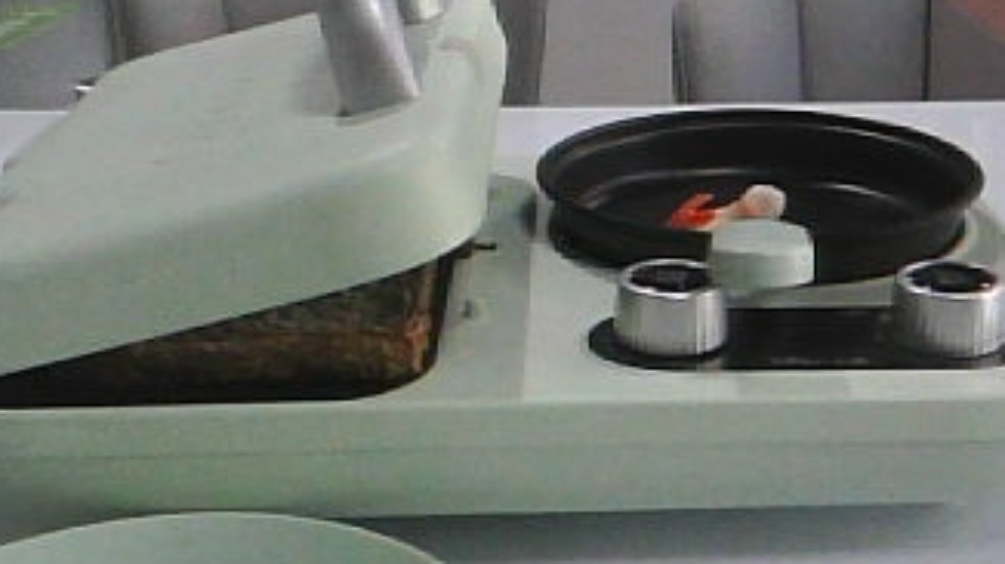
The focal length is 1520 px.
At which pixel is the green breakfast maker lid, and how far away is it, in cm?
(238, 186), 40.6 cm
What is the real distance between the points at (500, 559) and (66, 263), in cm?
15.3
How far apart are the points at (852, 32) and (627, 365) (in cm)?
103.0
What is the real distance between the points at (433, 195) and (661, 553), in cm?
13.5
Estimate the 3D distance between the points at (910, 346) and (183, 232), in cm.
21.0
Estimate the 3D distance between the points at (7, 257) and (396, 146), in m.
0.11
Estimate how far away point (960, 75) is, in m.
1.41
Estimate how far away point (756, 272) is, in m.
0.41
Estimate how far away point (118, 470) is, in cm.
42.3
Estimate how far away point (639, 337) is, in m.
0.45
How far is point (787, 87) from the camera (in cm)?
138.8
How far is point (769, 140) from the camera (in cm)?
63.8
